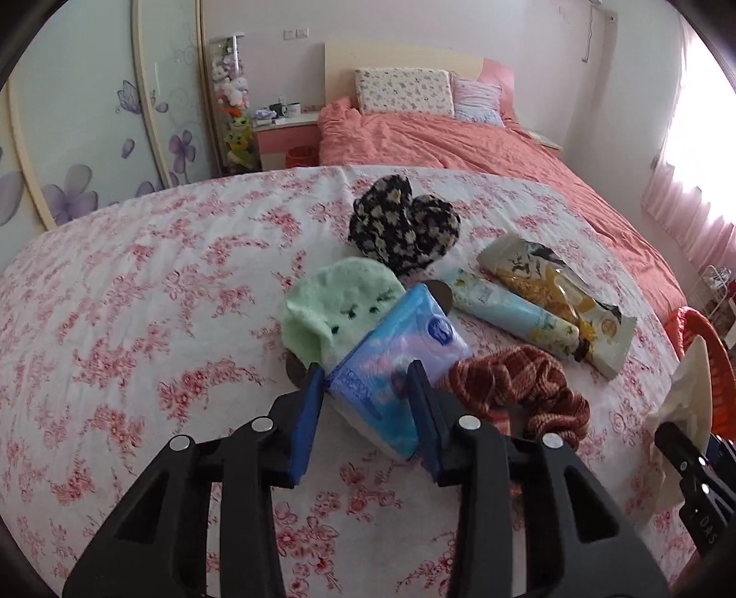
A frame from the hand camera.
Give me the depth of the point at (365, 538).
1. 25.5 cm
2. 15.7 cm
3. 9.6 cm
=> 3. 9.6 cm
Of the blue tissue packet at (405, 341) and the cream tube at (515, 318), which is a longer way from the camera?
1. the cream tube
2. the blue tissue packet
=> 1. the cream tube
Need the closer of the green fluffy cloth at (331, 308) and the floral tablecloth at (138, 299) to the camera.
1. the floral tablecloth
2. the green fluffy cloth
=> 2. the green fluffy cloth
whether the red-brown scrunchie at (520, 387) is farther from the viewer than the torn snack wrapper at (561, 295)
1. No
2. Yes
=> 1. No
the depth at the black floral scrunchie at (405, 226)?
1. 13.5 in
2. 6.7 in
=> 2. 6.7 in
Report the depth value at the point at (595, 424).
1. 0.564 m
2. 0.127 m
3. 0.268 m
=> 2. 0.127 m
